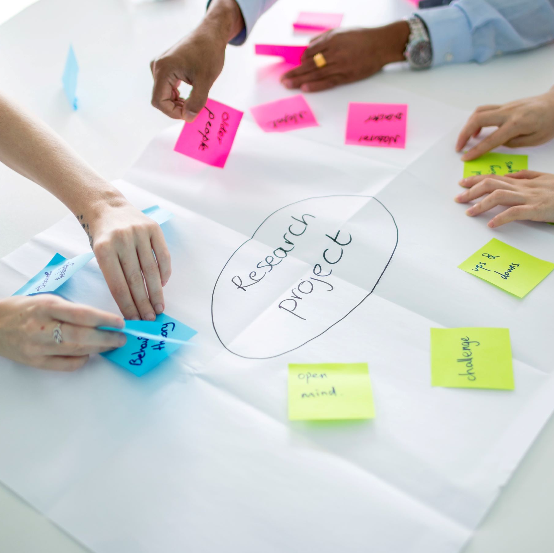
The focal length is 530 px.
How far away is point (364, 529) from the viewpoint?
0.51 metres

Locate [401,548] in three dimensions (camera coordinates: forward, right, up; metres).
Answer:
(0.50, 0.12, -0.25)

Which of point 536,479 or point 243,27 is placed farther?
point 243,27

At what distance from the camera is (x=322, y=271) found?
2.48 feet

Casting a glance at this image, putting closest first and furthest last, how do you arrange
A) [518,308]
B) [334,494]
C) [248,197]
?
[334,494]
[518,308]
[248,197]

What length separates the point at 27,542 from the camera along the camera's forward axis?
54cm

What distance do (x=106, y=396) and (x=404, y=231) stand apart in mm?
474

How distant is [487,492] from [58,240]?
675 millimetres

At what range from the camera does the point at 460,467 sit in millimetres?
546

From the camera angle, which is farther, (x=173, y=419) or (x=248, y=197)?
(x=248, y=197)

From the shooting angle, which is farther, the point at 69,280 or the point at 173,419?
the point at 69,280

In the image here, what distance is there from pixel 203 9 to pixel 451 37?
612mm

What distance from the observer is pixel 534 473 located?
548 millimetres

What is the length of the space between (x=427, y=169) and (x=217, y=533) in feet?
2.16

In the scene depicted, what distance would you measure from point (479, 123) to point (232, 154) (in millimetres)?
439

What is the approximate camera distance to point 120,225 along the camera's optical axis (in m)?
0.73

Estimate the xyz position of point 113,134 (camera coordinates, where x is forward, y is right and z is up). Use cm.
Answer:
(103, -31, 27)

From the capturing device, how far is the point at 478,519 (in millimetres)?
514

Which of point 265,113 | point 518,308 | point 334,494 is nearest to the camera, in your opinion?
point 334,494

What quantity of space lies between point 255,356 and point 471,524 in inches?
11.6

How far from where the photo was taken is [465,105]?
1.03 m

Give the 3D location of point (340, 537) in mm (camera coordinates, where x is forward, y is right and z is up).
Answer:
(511, 61, -248)

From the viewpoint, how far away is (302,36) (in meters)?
1.24
